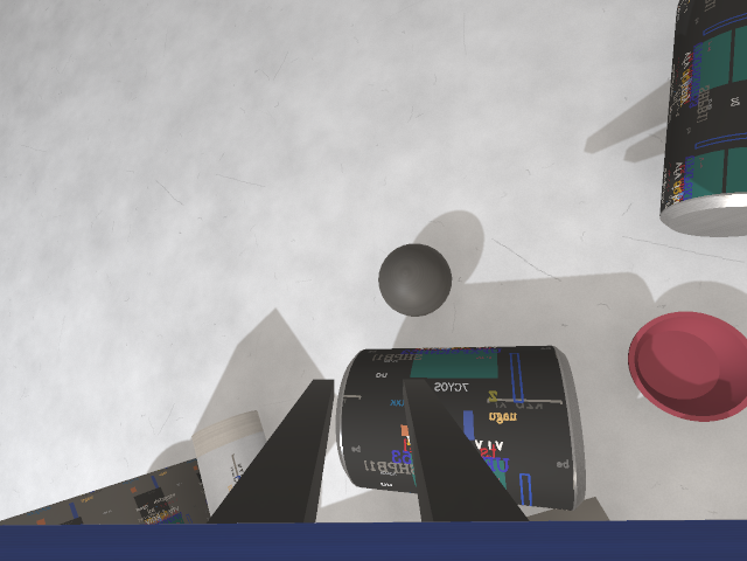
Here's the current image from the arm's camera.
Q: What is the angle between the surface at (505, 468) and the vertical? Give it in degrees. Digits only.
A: 68
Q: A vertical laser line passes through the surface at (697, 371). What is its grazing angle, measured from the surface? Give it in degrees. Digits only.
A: 90
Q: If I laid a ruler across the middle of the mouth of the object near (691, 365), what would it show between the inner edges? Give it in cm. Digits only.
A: 4.7
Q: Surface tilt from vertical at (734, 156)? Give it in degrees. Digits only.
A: 70
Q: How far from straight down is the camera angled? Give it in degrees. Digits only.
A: 23
